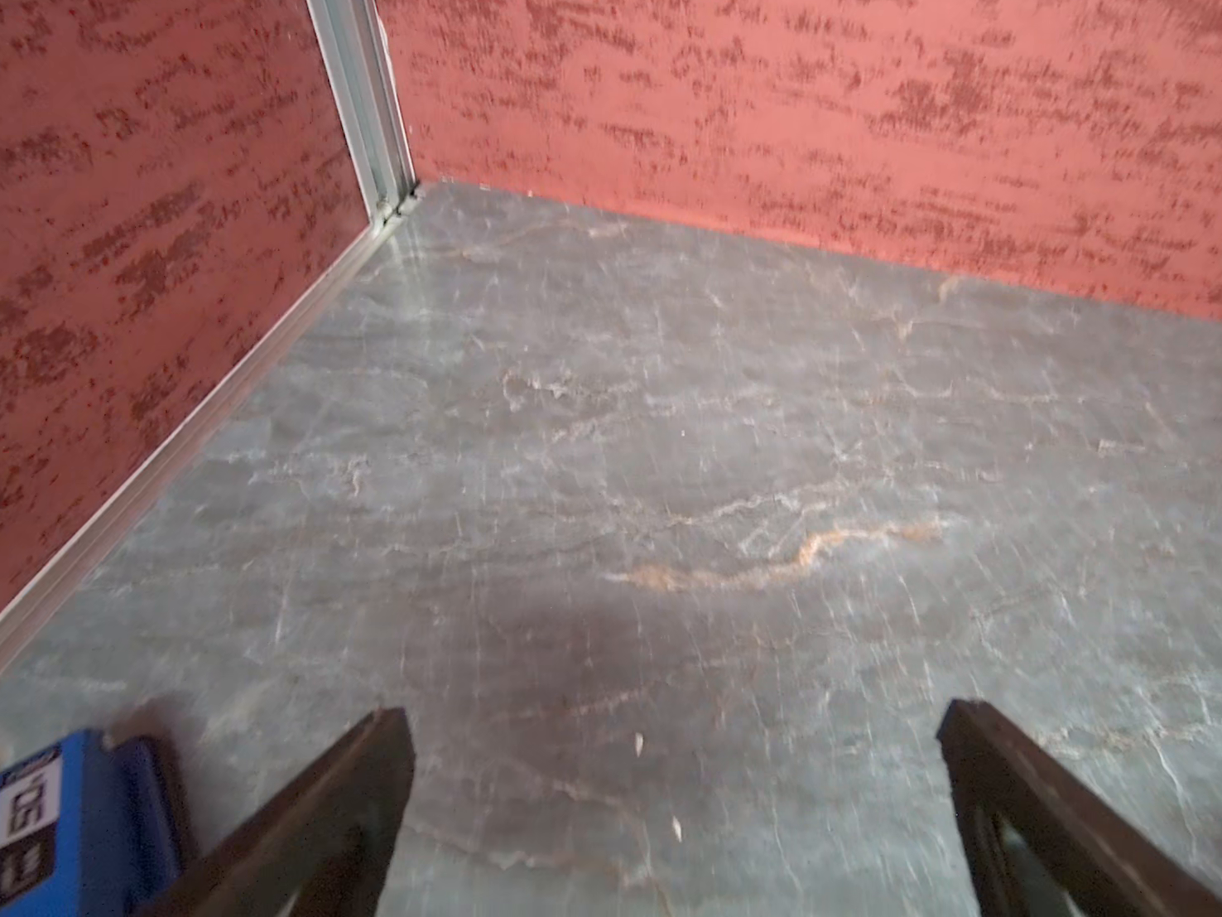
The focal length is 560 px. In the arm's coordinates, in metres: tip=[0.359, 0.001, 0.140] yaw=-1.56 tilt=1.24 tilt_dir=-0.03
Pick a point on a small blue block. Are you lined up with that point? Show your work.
Small blue block: pixel (63, 818)
Where the gripper would land if it went straight down: (632, 862)
Offset right in the image ≈ -0.156 m
Offset up in the image ≈ 0.002 m
Image right, in the arm's axes = (cos(yaw), sin(yaw)) = (cos(-1.56), sin(-1.56)) = (0.011, -1.000)
Image up, in the arm's axes = (-sin(yaw), cos(yaw)) = (1.000, 0.011)
Move = offset right × image right + offset up × image up = -0.156 × (0.011, -1.000) + 0.002 × (1.000, 0.011) = (0.000, 0.156) m
Goal = tip + move = (0.359, 0.001) + (0.000, 0.156) = (0.359, 0.157) m
Length of the move = √(0.000² + 0.156²) = 0.156 m
Lined up (within 0.02 m)? 0.156 ≥ 0.02, so no
